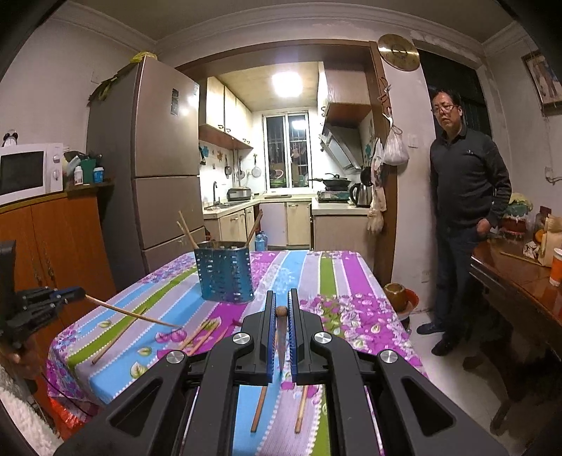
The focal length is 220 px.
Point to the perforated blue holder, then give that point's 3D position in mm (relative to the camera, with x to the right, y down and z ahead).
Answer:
(225, 277), at (-129, 91, 499)

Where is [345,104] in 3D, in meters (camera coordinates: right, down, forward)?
(0.535, -1.099, 1.459)

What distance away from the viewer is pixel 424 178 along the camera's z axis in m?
1.220

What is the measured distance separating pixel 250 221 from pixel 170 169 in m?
1.686

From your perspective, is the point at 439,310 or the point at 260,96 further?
the point at 260,96

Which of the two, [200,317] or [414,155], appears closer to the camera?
[200,317]

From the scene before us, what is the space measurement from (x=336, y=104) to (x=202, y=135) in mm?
1547

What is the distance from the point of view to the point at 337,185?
7.226 feet

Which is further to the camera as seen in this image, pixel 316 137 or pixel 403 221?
pixel 316 137

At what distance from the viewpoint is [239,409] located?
21.8 centimetres

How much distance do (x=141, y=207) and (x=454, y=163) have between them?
161.8 cm

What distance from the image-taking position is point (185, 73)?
132.4cm

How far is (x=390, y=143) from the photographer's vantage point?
3.846 ft

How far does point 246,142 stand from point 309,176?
123.9 cm

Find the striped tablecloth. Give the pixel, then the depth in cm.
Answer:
(330,277), 62.5 cm

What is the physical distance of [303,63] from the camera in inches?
68.08

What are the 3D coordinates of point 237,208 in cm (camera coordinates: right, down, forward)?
(-44.8, -32.8, 228.1)

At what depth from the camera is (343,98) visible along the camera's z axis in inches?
55.81

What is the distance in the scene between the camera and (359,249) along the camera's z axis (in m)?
1.707
